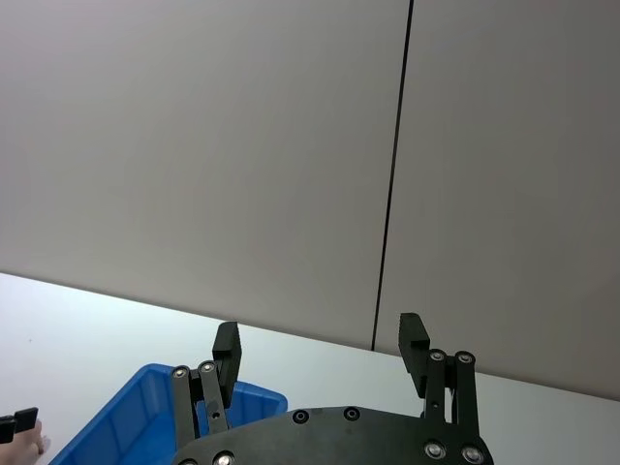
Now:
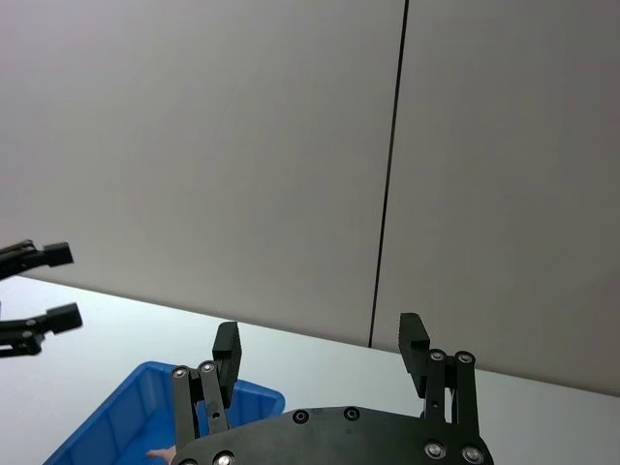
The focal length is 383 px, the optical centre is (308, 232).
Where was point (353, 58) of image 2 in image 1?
[357, 62]
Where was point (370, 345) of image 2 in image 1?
[373, 348]
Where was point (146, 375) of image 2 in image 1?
[149, 377]
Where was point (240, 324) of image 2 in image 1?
[241, 325]
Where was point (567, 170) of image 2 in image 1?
[569, 174]
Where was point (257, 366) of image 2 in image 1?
[260, 369]
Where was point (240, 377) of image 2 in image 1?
[242, 378]
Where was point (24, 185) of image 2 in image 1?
[26, 186]
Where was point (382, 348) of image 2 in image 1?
[384, 351]
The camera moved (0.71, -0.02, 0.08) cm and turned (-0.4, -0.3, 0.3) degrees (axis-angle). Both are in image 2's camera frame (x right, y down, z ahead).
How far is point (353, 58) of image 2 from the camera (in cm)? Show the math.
Same point in image 1: (357, 62)
Lens distortion: small
With the camera's turn undone = (357, 62) rotated by (0.4, 0.3, -0.3) degrees = (358, 58)
Parallax in x = 358 - 353 = 5 px, too small to triangulate
Depth by eye: about 43.8 cm
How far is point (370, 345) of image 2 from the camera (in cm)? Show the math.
Same point in image 1: (373, 348)
Lens distortion: small
With the camera's turn undone = (373, 348) rotated by (0.4, 0.3, -0.3) degrees = (376, 345)
Parallax in x = 376 - 370 = 6 px, too small to triangulate
Depth by eye: about 58.1 cm
